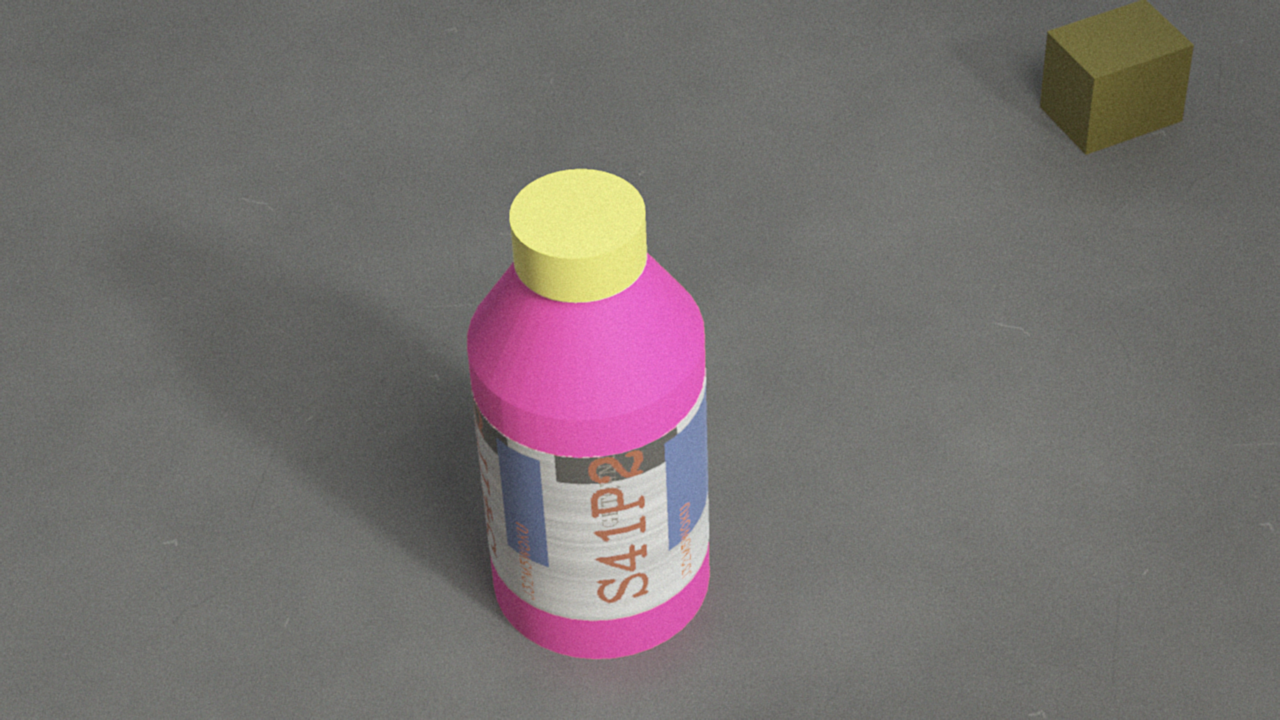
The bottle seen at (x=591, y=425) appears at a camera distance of 56.1 cm.
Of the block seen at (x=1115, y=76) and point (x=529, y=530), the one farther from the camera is the block seen at (x=1115, y=76).
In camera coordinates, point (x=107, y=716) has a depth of 61.1 cm.
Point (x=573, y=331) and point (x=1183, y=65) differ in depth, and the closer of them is point (x=573, y=331).
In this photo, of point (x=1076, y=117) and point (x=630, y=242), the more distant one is point (x=1076, y=117).
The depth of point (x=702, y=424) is 59.0 cm.
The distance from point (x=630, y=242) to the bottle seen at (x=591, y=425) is 4.4 cm.
